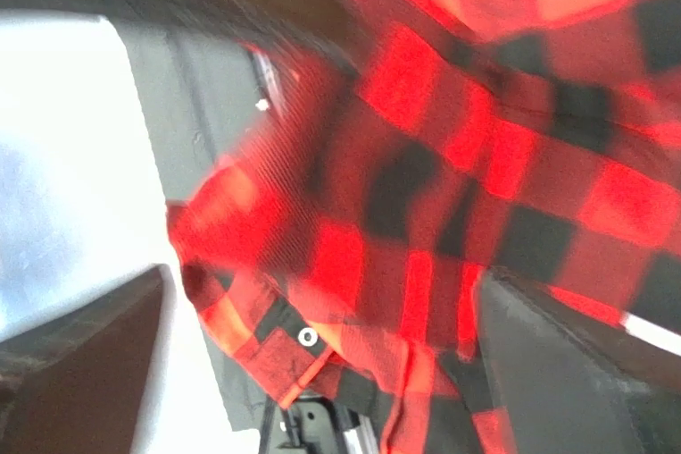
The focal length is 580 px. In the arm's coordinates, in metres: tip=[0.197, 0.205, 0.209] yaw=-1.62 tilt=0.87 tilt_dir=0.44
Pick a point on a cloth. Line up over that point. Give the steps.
Cloth: pixel (609, 127)
Where the gripper would land: (502, 198)
Error right in the image ≈ 0.053 m
Error up in the image ≈ 0.039 m
Image right, in the arm's axes = (cos(yaw), sin(yaw)) = (cos(-1.62), sin(-1.62)) = (-0.049, -0.999)
Image up, in the arm's axes = (-sin(yaw), cos(yaw)) = (0.999, -0.049)
Move = error right × image right + error up × image up = 0.053 × (-0.049, -0.999) + 0.039 × (0.999, -0.049) = (0.036, -0.055) m
Goal = tip + move = (0.197, 0.205) + (0.036, -0.055) = (0.233, 0.150) m
Length of the move = √(0.036² + (-0.055)²) = 0.066 m
Lined up to begin with (within 0.02 m)? 0.066 ≥ 0.02, so no
